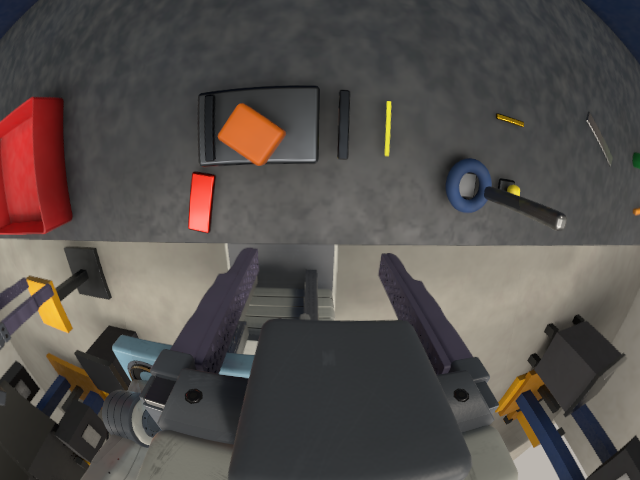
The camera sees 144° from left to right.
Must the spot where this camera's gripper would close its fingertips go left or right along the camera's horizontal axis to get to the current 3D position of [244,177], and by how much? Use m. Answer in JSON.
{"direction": "left", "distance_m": 0.141}

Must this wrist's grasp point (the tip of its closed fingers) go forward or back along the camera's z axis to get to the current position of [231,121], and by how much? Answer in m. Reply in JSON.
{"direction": "forward", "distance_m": 0.181}

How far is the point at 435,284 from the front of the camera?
1.562 metres

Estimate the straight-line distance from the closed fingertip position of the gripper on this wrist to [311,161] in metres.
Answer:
0.293

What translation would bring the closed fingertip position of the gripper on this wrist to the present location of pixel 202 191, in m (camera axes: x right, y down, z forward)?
(-0.224, -0.107, 0.278)

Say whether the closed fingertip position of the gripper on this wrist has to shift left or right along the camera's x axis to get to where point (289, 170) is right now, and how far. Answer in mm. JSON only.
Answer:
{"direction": "left", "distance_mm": 56}

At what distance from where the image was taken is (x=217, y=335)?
3.42 inches

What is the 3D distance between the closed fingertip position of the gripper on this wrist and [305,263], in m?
1.069

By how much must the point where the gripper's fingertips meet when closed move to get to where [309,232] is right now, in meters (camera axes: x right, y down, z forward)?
(-0.020, -0.029, 0.329)

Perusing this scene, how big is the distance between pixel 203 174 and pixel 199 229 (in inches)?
4.38

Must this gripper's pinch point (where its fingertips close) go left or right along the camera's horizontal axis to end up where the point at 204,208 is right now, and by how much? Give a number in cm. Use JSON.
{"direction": "left", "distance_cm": 22.4}

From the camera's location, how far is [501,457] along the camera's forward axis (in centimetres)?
3.1

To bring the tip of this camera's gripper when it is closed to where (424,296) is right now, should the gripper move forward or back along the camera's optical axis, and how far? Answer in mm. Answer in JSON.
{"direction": "back", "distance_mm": 53}

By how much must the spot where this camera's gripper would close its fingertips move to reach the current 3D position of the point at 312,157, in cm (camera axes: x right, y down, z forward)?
(-1.2, -15.4, 24.9)

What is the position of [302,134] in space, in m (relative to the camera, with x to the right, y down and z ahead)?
(-0.029, -0.177, 0.402)

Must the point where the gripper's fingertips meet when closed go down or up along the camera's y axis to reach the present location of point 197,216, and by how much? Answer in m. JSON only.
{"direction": "up", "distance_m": 0.061}

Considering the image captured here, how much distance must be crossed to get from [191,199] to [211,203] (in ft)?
0.142

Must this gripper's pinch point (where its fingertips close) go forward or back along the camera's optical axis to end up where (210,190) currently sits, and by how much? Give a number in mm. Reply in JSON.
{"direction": "forward", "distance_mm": 278}

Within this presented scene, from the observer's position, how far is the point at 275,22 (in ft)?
1.136

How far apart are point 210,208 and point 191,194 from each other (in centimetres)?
4.8
